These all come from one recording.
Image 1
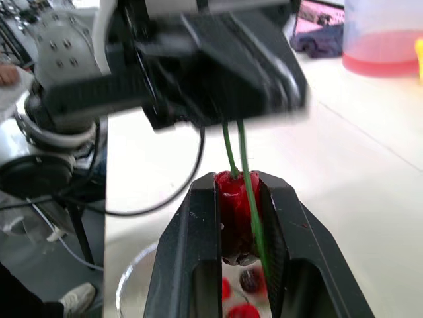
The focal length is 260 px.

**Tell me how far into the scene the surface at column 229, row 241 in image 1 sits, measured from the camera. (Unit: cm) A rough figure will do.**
Approximately 8 cm

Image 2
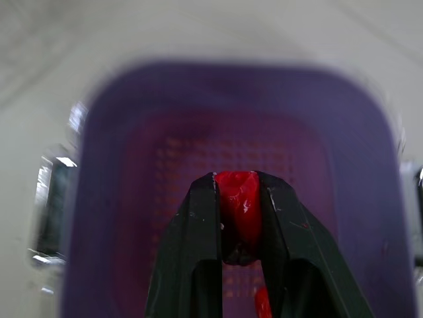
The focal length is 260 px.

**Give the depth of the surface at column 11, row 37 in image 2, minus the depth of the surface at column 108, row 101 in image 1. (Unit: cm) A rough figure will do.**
11 cm

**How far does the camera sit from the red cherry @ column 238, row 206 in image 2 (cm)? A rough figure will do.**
Approximately 7 cm

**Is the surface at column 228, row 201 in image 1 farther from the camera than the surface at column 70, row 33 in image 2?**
No

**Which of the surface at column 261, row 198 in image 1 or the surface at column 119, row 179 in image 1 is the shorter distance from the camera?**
The surface at column 261, row 198 in image 1

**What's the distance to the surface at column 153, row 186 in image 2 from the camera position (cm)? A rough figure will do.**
Approximately 18 cm

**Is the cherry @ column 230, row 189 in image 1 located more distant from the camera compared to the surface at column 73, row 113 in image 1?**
No

